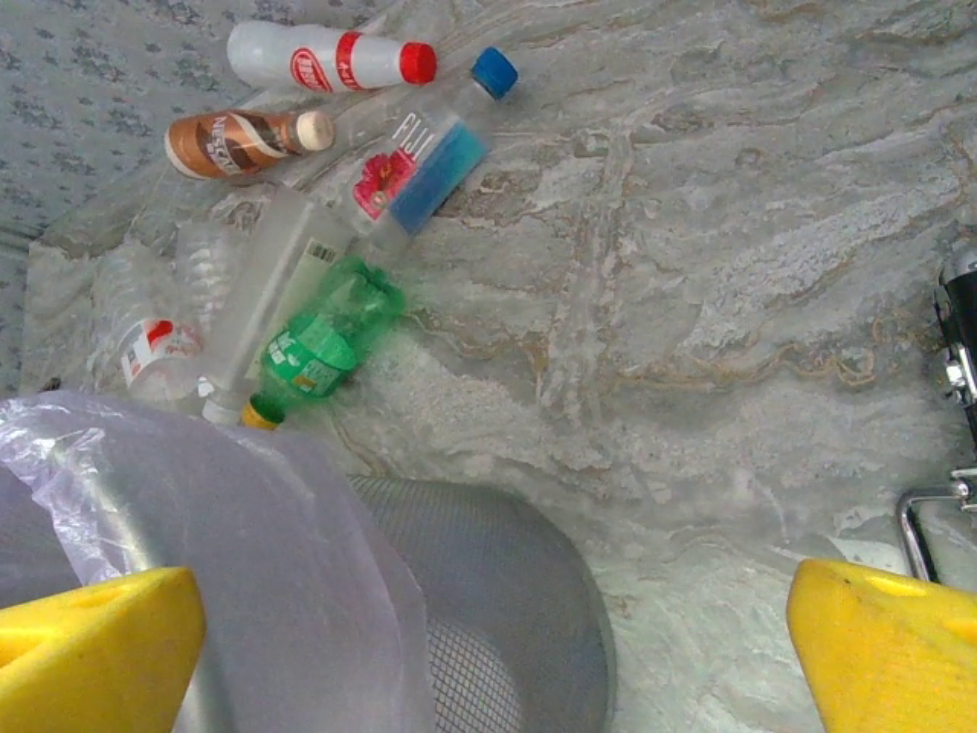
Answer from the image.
If the photo is revealed on screen with a downward wipe, which of the blue-capped bottle at (438, 141) or the green bottle at (327, 339) shows up first? the blue-capped bottle
If this photo were flipped upside down, would the red-capped white bottle at (313, 57) appear above the green bottle at (327, 339)? no
